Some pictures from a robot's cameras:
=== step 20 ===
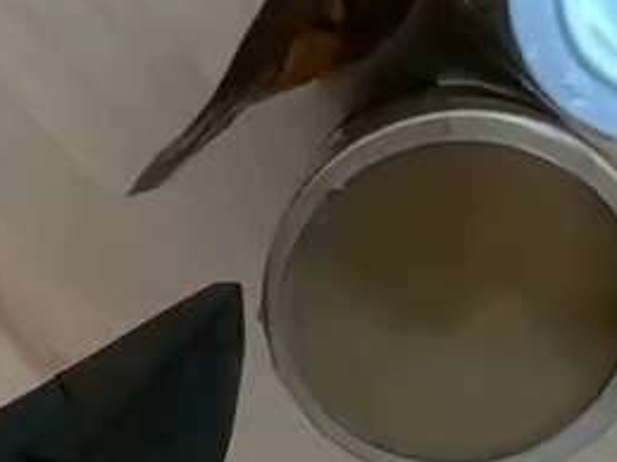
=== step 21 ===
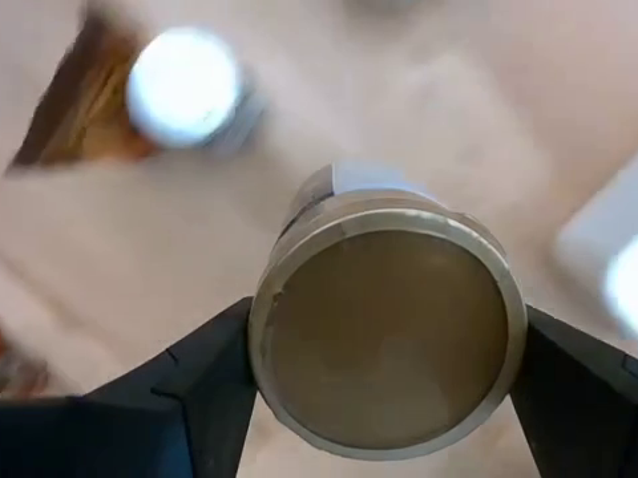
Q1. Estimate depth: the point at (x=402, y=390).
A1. 90 mm

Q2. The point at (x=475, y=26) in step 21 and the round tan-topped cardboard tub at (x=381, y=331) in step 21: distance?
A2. 276 mm

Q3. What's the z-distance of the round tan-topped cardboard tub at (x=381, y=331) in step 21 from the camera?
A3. 87 mm

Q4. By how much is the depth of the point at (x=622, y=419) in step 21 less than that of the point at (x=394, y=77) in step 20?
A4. 149 mm

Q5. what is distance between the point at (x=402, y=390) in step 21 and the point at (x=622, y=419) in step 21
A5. 41 mm

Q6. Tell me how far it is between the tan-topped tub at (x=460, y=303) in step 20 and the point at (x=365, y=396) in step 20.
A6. 20 mm

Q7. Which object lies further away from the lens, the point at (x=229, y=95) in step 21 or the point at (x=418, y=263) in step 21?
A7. the point at (x=229, y=95) in step 21

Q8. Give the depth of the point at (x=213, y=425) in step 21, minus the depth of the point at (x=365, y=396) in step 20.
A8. -47 mm

